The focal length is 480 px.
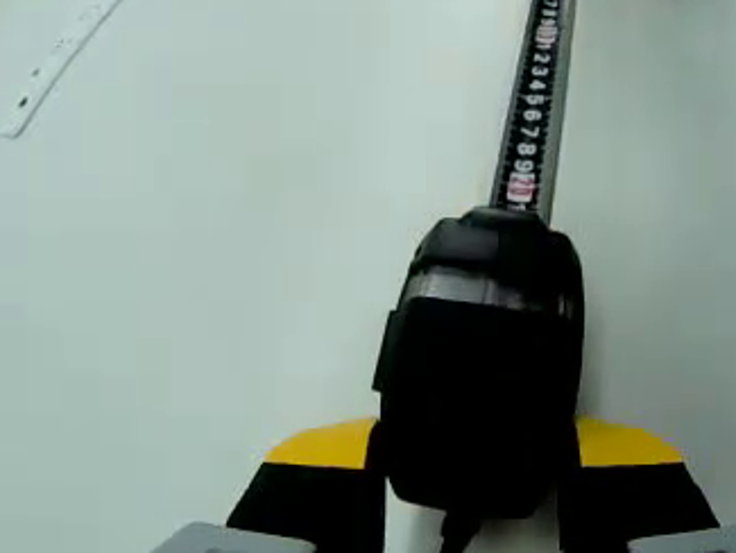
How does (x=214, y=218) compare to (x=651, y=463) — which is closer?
(x=651, y=463)

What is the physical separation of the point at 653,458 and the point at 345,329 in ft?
0.427

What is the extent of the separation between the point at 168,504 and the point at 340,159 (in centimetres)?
17.8

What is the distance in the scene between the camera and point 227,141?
242 mm

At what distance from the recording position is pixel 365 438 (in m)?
0.107

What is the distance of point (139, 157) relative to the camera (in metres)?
0.252

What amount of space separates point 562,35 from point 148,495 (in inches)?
12.28

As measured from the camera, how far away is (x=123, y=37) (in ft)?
1.014

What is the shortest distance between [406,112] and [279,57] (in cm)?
9.3

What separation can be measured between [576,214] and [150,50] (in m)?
0.300

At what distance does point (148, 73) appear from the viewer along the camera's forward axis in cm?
28.1

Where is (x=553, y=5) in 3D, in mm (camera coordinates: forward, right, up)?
(233, 104, 159)

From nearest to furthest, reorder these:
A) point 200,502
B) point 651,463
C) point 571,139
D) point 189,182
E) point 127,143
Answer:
point 651,463
point 200,502
point 571,139
point 189,182
point 127,143

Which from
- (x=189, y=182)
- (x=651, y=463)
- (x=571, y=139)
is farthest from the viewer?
(x=189, y=182)

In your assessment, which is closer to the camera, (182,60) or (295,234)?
(295,234)

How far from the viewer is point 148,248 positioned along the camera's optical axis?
0.742 ft

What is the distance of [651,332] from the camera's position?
16.9cm

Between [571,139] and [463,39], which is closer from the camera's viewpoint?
[571,139]

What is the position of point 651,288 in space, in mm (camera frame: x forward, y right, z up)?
(175, 116, -8)

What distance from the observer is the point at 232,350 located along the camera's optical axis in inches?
7.83

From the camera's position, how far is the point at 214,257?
217 millimetres

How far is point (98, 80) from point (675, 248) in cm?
37.9

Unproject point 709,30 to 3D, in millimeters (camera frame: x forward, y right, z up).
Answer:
(219, 214, 155)
